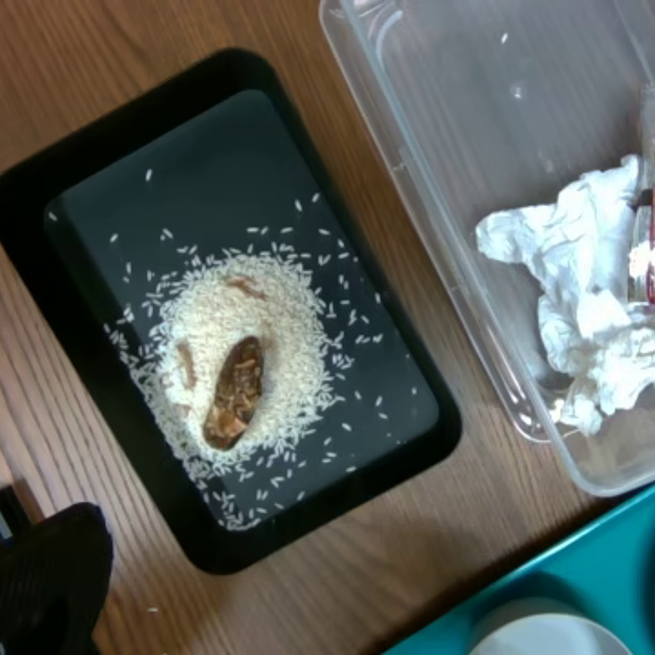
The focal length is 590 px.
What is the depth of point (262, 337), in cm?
37.5
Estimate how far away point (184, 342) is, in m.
0.373
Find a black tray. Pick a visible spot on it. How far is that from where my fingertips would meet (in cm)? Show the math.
Where the fingertips would meet: pixel (389, 538), depth ≈ 9.5 cm
Black tray: pixel (208, 133), depth ≈ 36.8 cm
Forward = object depth - fingertip depth = 36.8 - 9.5 = 27.3 cm
Right of the fingertips ≈ -11.6 cm
Down from the fingertips ≈ -15.6 cm
Distance = sqrt(forward^2 + right^2 + down^2) = sqrt(27.3^2 + (-11.6)^2 + (-15.6)^2) = 33.5 cm
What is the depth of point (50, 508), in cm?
38.4
